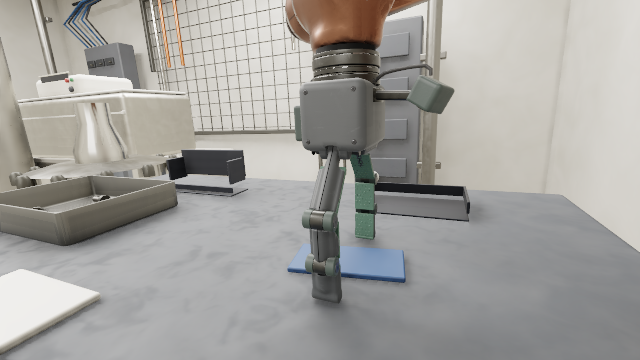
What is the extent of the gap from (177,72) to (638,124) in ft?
14.321

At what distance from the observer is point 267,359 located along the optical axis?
0.198 metres

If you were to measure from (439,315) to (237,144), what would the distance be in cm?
373.2

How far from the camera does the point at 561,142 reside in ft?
7.441

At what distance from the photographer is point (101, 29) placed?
13.793 feet

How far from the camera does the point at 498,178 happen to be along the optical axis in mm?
2684

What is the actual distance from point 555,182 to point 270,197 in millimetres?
2668

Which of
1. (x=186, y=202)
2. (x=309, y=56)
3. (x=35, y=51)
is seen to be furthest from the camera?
(x=35, y=51)

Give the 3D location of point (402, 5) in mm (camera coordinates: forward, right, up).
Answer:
(334, 95, 201)

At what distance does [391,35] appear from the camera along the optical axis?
242.8 cm

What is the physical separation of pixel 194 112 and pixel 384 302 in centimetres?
415.6

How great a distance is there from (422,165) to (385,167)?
0.507 m

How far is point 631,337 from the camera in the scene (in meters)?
0.202

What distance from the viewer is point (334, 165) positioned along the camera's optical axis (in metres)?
0.247

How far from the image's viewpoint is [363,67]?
24.8 centimetres

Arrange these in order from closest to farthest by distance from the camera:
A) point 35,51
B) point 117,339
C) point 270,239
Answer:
point 117,339 < point 270,239 < point 35,51

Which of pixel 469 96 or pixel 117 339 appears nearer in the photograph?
pixel 117 339

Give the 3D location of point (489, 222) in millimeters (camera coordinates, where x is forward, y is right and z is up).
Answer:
(412, 241, -60)

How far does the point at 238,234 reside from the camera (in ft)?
1.345

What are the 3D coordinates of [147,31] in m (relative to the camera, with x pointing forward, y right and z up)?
(3.781, -2.250, 1.937)

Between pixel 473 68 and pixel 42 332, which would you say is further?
pixel 473 68

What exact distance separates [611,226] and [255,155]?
3230 mm
